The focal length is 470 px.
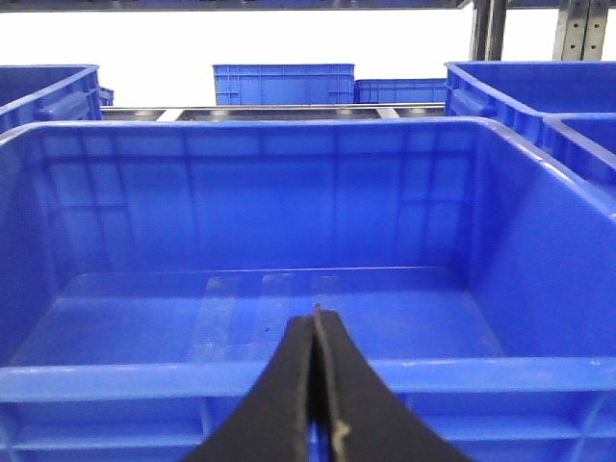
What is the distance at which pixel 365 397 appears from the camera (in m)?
0.077

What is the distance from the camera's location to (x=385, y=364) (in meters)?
0.168

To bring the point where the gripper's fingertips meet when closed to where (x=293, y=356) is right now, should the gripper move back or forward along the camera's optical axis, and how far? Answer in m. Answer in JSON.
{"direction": "back", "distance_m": 0.026}

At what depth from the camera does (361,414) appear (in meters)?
0.073

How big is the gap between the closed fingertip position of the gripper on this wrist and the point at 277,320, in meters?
0.303

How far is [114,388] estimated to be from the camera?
162 mm

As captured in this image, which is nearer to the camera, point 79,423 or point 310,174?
point 79,423

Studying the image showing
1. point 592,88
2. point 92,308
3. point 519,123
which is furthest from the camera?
point 592,88

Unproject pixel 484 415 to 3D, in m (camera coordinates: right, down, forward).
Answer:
(0.067, 0.075, 0.183)

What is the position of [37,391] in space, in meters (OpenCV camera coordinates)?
(-0.092, 0.057, 0.160)

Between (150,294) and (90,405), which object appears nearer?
(90,405)

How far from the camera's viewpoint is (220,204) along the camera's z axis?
0.446m

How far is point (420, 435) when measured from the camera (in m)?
0.067

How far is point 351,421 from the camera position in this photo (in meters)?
0.071

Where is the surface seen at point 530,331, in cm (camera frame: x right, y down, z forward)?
(15.5, 7.8, 33.6)

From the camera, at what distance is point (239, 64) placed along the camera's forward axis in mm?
1164

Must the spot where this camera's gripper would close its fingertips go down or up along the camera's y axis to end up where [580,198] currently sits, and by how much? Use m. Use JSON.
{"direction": "up", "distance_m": 0.045}

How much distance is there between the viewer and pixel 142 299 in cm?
44.1

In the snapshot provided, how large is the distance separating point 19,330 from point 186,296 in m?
0.134

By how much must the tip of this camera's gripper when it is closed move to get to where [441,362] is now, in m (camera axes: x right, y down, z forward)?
(0.045, 0.018, 0.050)

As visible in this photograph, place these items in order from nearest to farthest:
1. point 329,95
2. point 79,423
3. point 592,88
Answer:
point 79,423, point 592,88, point 329,95

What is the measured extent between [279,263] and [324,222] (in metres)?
0.063

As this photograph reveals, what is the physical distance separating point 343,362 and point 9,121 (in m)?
0.501

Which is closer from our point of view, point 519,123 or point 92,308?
point 92,308

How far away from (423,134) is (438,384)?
297 mm

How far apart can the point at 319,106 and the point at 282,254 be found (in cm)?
57.1

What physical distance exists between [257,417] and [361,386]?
1.9cm
